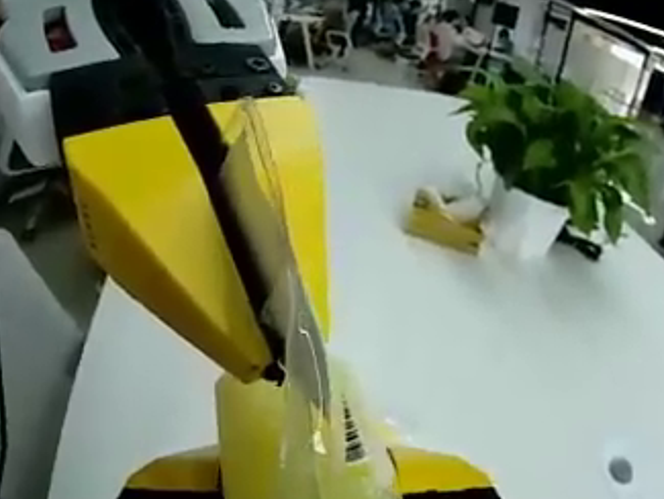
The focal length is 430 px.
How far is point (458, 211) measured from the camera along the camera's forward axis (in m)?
0.694

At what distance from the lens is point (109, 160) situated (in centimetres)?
6.4

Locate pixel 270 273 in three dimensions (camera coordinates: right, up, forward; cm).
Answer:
(-0.9, -0.3, 6.3)

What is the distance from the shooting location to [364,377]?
459 mm

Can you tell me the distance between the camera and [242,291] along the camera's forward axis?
64mm

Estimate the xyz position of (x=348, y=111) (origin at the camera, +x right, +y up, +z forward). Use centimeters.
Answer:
(5.4, 43.5, 131.3)

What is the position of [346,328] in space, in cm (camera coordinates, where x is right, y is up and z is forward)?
(1.8, -9.5, 51.7)

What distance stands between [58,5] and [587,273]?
0.872 meters

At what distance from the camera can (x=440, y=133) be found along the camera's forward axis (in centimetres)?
128.5

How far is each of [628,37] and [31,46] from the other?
6506mm

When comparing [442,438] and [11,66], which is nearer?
[11,66]

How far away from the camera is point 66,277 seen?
1.595 m

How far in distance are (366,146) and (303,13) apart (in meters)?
4.857

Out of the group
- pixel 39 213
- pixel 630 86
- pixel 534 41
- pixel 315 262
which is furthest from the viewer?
pixel 534 41

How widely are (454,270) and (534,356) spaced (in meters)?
0.194

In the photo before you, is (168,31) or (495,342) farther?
(495,342)

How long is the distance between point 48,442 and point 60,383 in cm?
6.8

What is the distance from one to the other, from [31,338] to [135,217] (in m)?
0.410

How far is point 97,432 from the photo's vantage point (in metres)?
0.337

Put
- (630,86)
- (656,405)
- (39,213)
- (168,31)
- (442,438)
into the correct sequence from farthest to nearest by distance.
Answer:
1. (630,86)
2. (39,213)
3. (656,405)
4. (442,438)
5. (168,31)

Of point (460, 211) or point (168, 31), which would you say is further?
point (460, 211)

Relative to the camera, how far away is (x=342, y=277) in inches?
23.76

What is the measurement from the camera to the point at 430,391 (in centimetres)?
45.4
